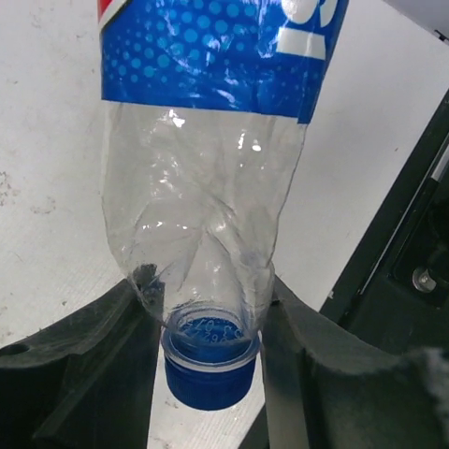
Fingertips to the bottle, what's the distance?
81 mm
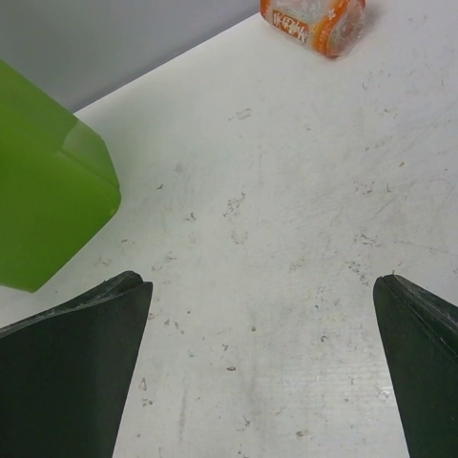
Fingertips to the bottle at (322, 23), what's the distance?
450 mm
